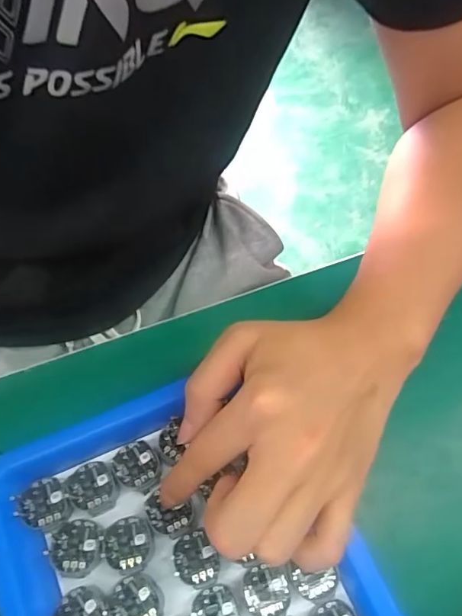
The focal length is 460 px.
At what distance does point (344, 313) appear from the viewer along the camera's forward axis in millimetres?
254

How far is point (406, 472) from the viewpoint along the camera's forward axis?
0.855ft

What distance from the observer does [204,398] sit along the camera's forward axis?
9.13 inches

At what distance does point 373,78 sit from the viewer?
1576 mm

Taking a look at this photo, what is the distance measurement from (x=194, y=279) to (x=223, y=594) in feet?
0.924

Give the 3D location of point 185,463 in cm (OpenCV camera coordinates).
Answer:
(-2.2, 7.9, 22.4)

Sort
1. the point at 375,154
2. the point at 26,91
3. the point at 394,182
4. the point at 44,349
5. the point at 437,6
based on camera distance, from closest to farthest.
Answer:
1. the point at 26,91
2. the point at 437,6
3. the point at 394,182
4. the point at 44,349
5. the point at 375,154

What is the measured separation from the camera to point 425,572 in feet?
0.766

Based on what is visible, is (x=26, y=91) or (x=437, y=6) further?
(x=437, y=6)

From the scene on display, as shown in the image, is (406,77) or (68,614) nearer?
(68,614)

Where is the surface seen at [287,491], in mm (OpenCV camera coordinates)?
(25, 79, 186)

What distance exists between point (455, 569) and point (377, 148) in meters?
1.398

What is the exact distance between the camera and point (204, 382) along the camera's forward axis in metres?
0.233

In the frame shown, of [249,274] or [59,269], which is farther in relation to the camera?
[249,274]

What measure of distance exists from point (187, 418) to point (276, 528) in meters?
0.077

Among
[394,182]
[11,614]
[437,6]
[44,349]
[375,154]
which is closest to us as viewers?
[11,614]

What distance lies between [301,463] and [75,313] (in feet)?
0.935

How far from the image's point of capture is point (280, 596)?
0.722 feet

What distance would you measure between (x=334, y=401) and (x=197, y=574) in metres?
0.118

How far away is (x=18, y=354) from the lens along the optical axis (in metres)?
0.409

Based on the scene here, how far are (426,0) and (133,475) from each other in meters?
0.317

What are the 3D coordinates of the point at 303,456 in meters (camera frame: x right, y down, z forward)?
(0.032, 0.066, 0.191)

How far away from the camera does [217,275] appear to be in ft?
1.421
